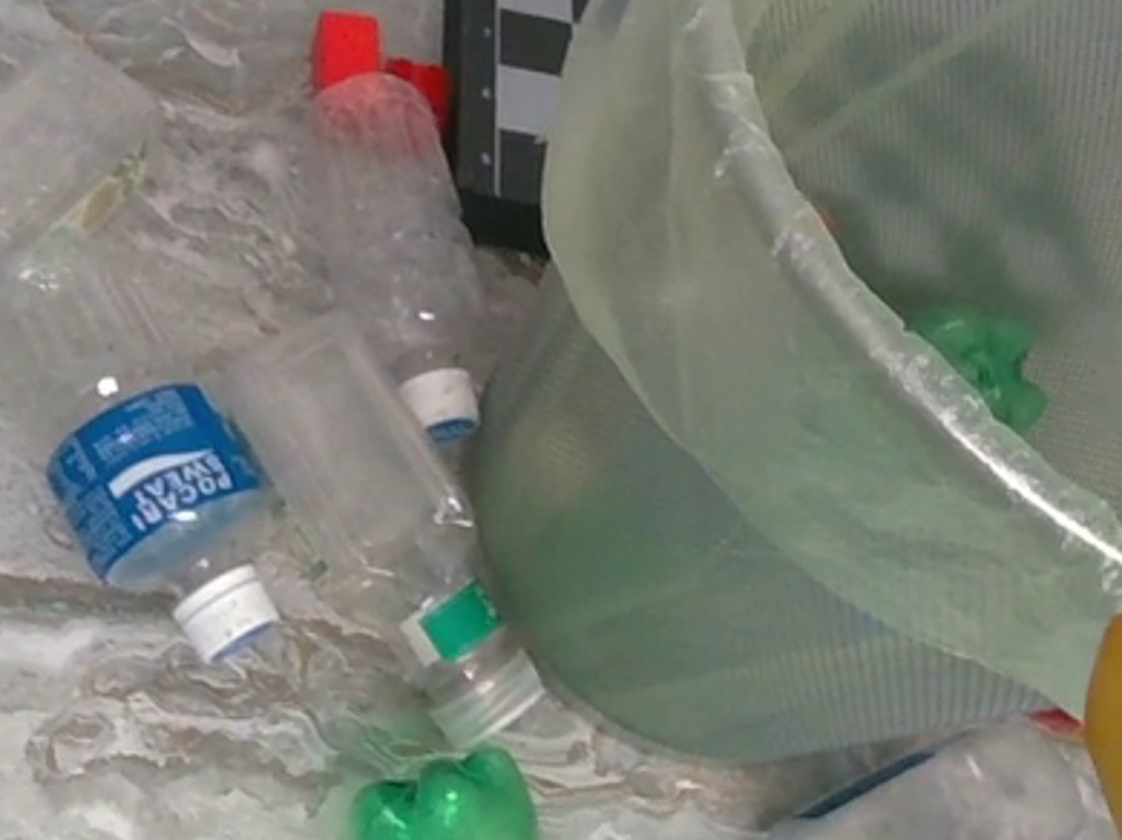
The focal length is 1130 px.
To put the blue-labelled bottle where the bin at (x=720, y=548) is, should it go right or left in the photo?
Right.

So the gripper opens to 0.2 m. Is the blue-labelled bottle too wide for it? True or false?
False.

